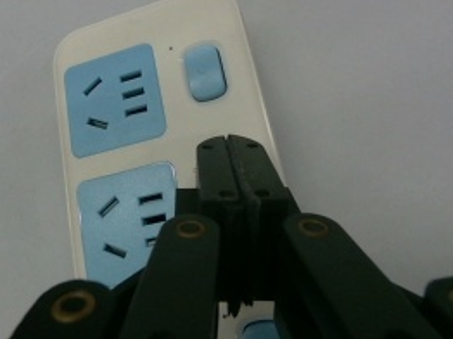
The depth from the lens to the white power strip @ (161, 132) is 119 mm.
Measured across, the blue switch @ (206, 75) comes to 12 mm.
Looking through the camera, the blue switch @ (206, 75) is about 118 mm away.
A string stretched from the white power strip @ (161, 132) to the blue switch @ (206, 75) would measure 23 mm.
